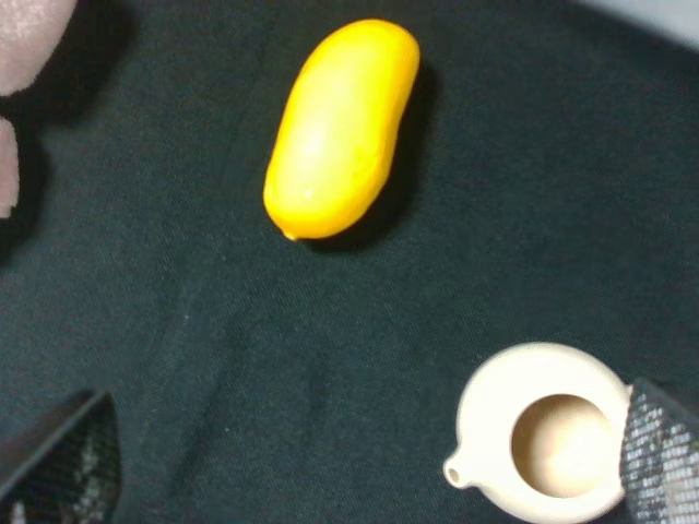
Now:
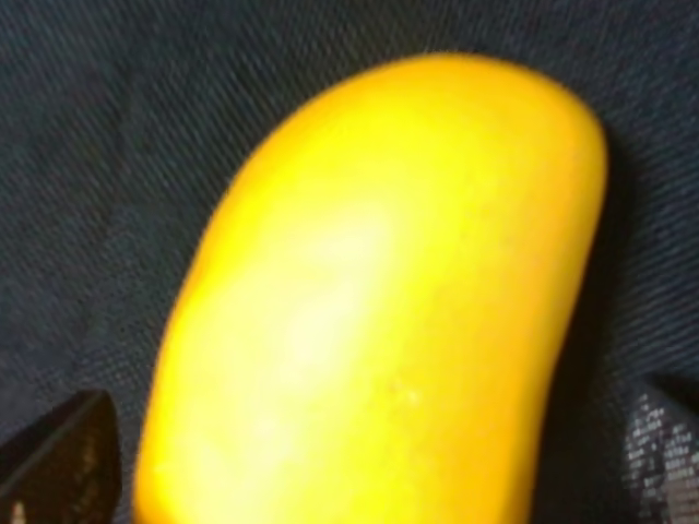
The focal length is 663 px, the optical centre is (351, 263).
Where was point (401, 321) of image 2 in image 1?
[363, 75]
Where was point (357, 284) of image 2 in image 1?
[352, 65]
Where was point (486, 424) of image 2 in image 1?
[383, 105]
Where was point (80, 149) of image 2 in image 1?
[248, 54]
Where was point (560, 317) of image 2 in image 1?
[406, 89]
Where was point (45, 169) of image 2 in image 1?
[233, 60]
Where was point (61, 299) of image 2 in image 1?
[233, 108]
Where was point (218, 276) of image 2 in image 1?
[313, 67]
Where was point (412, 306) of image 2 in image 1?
[366, 72]
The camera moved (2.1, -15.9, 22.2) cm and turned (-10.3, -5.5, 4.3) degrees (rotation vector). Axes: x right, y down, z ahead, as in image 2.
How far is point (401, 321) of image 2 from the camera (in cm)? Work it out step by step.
In image 1: (363, 75)
Lens distortion: small
Without the rotation = (363, 75) rotated by (10.3, 5.5, -4.3) degrees = (410, -67)
Parallax in y = -67 - 321 = -388 px
Pixels from centre = -67 - 263 = -330 px
Depth = (focal length * move down - pixels from centre * move ahead) / parallax = (663 * (-15.9) - (-330) * 22.2) / (-388) = (-10541.7 - (-7326)) / (-388) = -3215.7 / (-388) = 8.3 cm
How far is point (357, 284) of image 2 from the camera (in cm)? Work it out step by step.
In image 1: (352, 65)
Lens distortion: small
Without the rotation = (352, 65) rotated by (10.3, 5.5, -4.3) degrees = (398, -77)
Parallax in y = -77 - 284 = -361 px
Pixels from centre = -77 - 263 = -340 px
Depth = (focal length * move down - pixels from centre * move ahead) / parallax = (663 * (-15.9) - (-340) * 22.2) / (-361) = (-10541.7 - (-7548)) / (-361) = -2993.7 / (-361) = 8.3 cm
